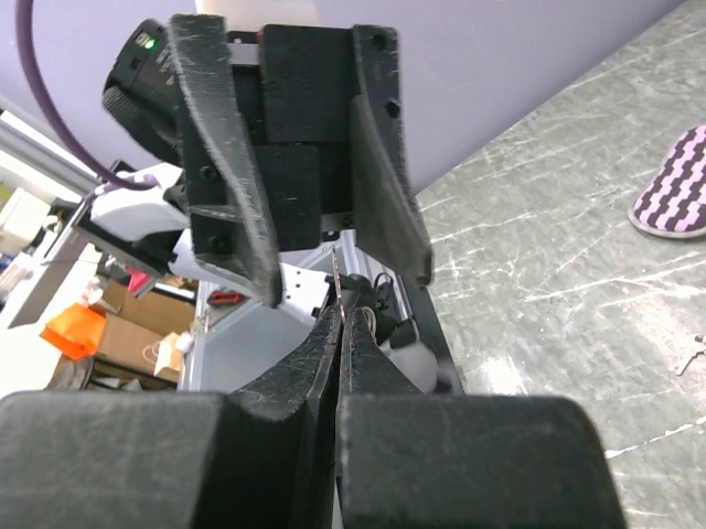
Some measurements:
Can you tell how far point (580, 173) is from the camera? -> 591 mm
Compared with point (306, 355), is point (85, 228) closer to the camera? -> no
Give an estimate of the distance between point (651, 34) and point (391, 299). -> 555 mm
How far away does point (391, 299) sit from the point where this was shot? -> 689 mm
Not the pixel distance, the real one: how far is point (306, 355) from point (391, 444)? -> 69 mm
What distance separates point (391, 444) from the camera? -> 32 mm
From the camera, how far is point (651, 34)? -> 638 mm
